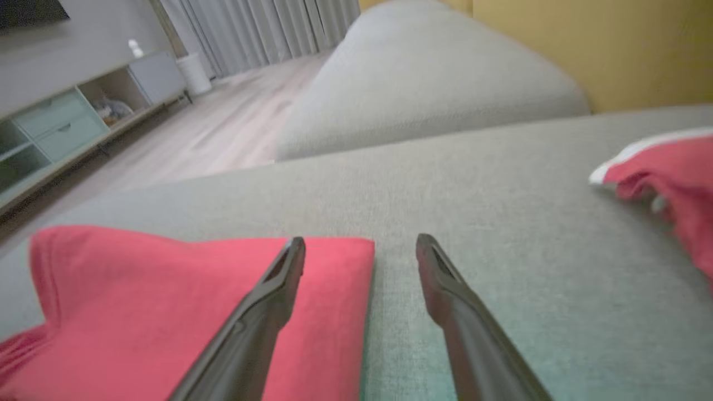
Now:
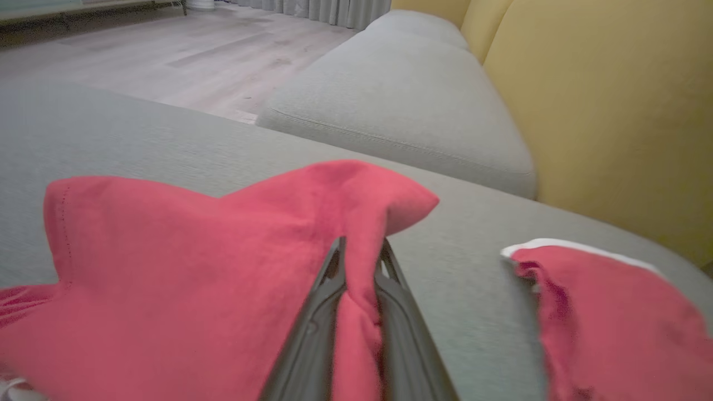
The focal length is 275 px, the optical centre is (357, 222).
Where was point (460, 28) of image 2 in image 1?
out of view
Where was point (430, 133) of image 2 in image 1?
[446, 98]
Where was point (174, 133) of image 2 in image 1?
[202, 198]
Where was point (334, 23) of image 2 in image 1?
[316, 51]
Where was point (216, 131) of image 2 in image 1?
[238, 181]
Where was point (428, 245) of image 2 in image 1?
[493, 205]
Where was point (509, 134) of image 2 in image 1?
[533, 62]
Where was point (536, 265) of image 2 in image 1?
[647, 173]
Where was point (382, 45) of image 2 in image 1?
[364, 43]
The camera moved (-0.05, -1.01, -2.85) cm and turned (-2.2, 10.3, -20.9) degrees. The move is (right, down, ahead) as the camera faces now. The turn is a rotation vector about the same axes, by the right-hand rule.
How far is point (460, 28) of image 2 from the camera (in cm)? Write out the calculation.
In image 1: out of view, so can't triangulate
Estimated depth ≈ 210.7 cm
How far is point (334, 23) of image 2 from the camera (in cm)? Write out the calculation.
In image 1: (316, 51)
Lens distortion: small
Without the rotation = (316, 51) rotated by (2.2, -10.3, 20.9) degrees = (333, 19)
Parallax in y = 19 - 23 = -4 px, too small to triangulate
Estimated depth ≈ 306.2 cm
